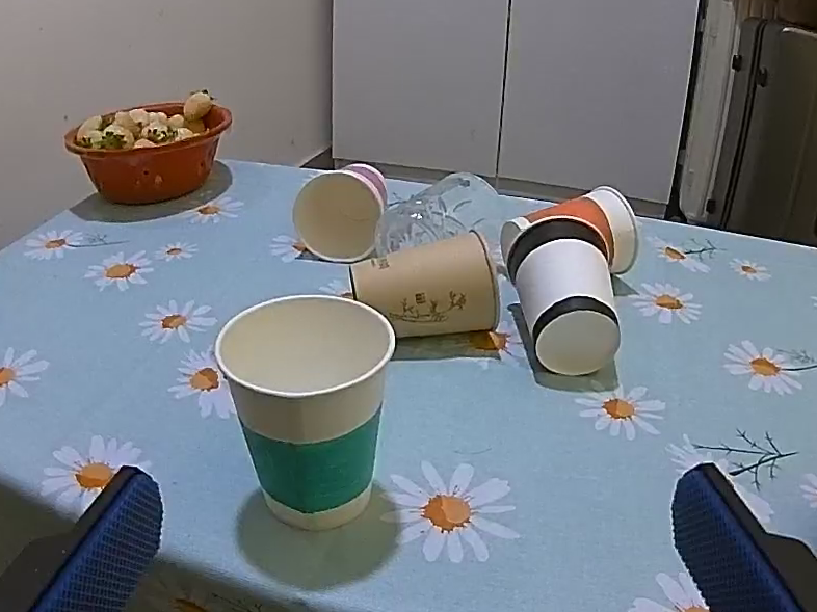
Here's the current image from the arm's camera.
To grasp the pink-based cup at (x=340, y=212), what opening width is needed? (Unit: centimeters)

Around 7.5 centimeters across.

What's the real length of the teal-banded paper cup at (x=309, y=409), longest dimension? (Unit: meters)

My estimate is 0.103 meters.

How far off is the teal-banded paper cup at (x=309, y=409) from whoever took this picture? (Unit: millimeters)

Approximately 239 millimeters.

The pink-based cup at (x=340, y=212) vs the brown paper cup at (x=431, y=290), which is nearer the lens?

Looks like the brown paper cup.

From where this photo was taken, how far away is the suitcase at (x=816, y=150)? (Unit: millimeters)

The depth is 1045 millimeters.

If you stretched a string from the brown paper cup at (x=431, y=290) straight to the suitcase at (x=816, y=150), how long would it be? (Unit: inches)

Best guess: 41.5 inches.

